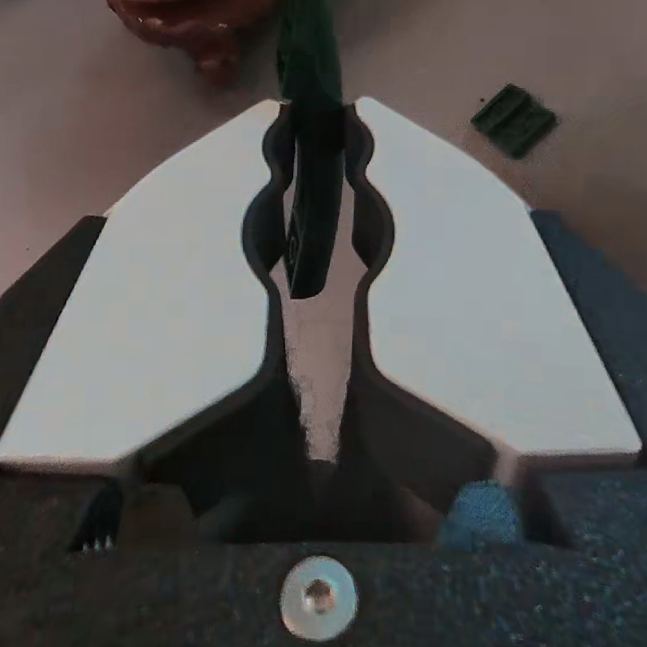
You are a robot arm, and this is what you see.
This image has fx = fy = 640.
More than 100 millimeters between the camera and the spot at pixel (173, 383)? No.
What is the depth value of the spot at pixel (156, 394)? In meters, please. 0.074 meters.
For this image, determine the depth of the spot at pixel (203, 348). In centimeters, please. 7.8 centimeters.
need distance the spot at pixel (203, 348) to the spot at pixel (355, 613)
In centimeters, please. 3.3 centimeters.
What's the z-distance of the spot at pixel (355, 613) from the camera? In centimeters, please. 5.7 centimeters.
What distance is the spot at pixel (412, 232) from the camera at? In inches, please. 3.6 inches.
